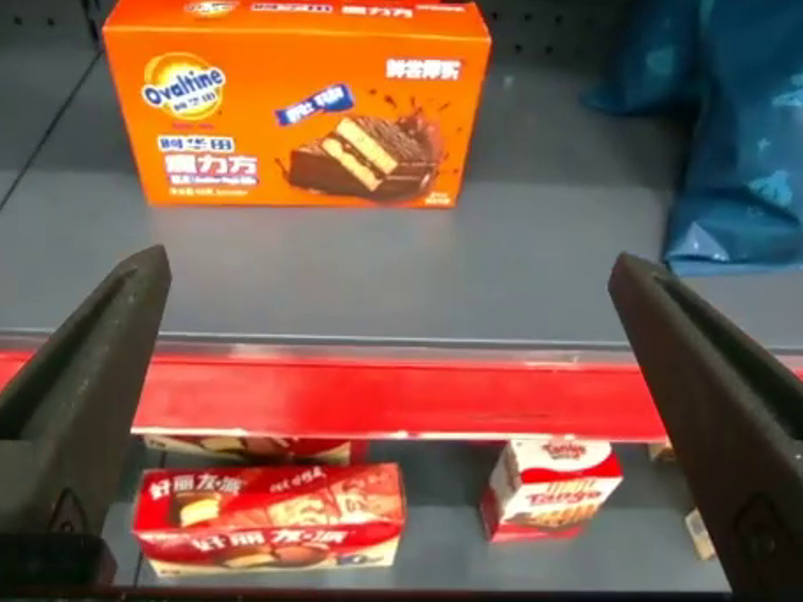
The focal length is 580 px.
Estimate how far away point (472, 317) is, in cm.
28.0
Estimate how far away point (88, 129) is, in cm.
38.1
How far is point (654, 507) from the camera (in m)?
0.644
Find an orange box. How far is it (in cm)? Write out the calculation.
Pixel: (298, 102)
Edge pixels: (119, 97), (478, 103)
Size in the image = sqrt((478 - 119)**2 + (103 - 97)**2) = 359 px
Real size ~ 17.8 cm
Distance from the camera = focal length * real size / size in the image = 580 * 17.8 / 359 = 28.8 cm
